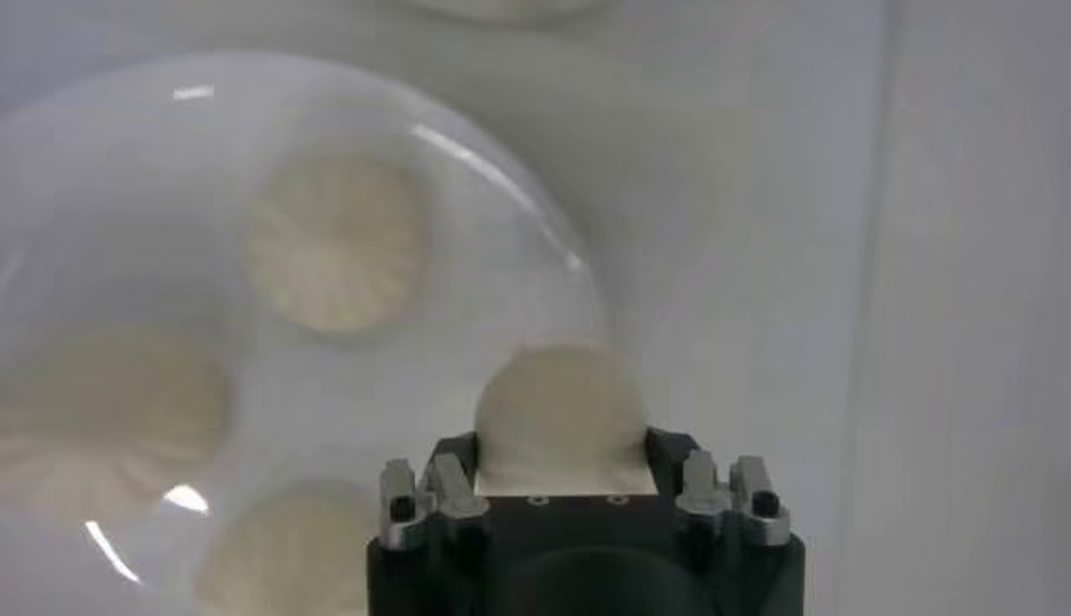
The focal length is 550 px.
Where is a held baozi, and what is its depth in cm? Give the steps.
Pixel: (561, 417)
Opposite edges: (476, 421), (645, 419)
Apparent size = √((645 − 476)² + (421 − 419)²) = 169 px
Actual size ≈ 6.9 cm
Distance = focal length × actual size ÷ apparent size = 550 × 6.9 ÷ 169 = 22.5 cm
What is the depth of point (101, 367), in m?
0.234
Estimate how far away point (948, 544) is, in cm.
42.1
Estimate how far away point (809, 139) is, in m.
0.367
